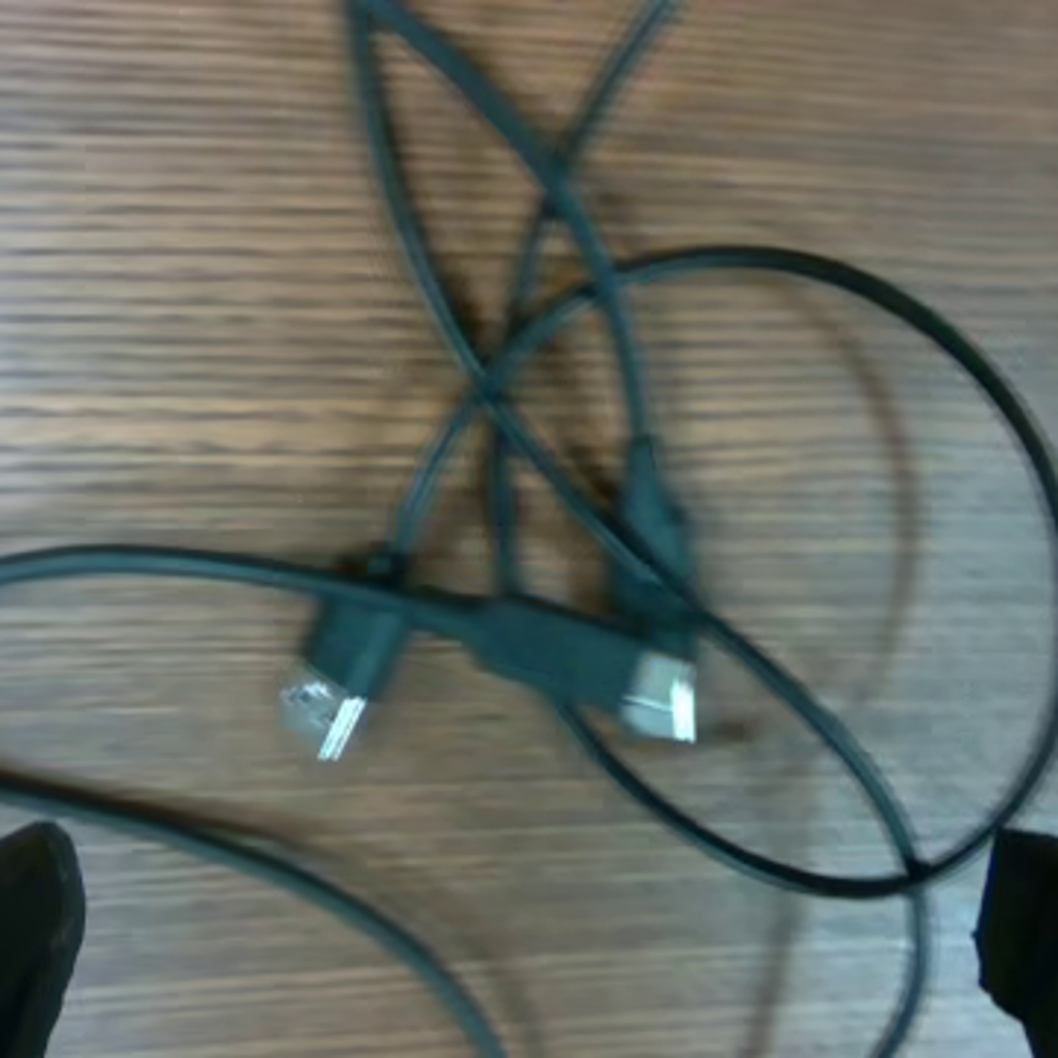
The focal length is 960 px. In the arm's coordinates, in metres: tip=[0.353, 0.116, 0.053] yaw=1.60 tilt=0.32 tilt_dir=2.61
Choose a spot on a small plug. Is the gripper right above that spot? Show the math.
Small plug: pixel (357, 636)
Where the gripper would land: (478, 677)
Gap right in the image ≈ -0.020 m
Gap up in the image ≈ 0.010 m
Image right, in the arm's axes = (cos(yaw), sin(yaw)) = (cos(1.60), sin(1.60)) = (-0.029, 1.000)
Image up, in the arm's axes = (-sin(yaw), cos(yaw)) = (-1.000, -0.029)
Move = gap right × image right + gap up × image up = -0.020 × (-0.029, 1.000) + 0.010 × (-1.000, -0.029) = (-0.009, -0.020) m
Goal = tip + move = (0.353, 0.116) + (-0.009, -0.020) = (0.344, 0.096) m
Distance to move = √((-0.009)² + (-0.020)²) = 0.022 m
Lined up (within 0.02 m)? 0.022 ≥ 0.02, so no
